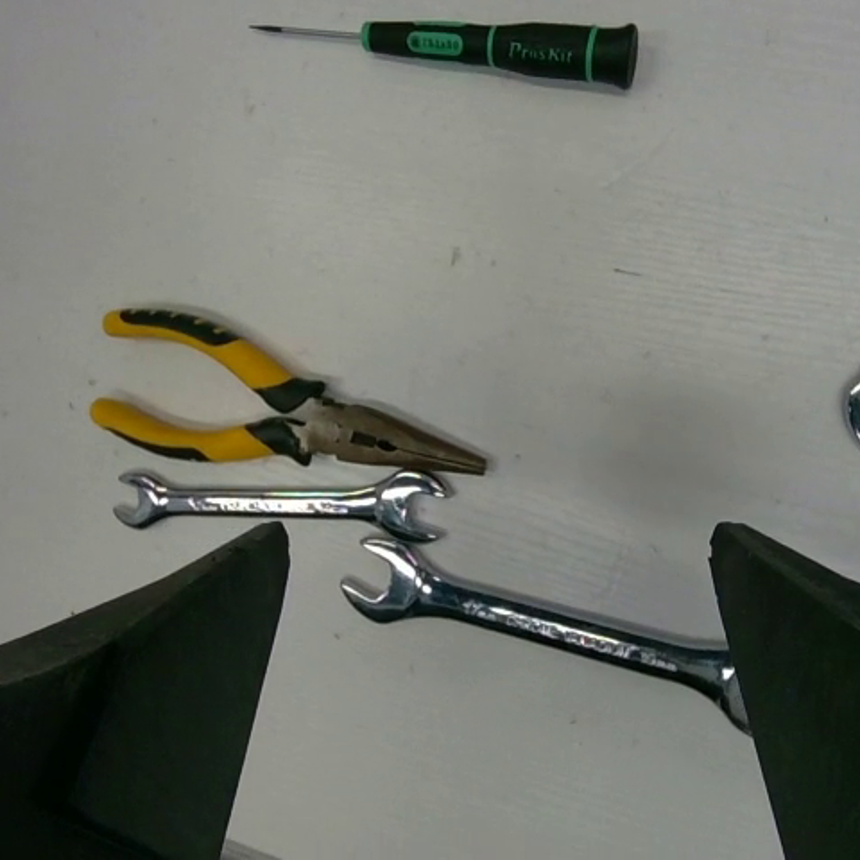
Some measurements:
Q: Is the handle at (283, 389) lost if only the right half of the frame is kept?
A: Yes.
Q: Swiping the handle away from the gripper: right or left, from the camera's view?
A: Left.
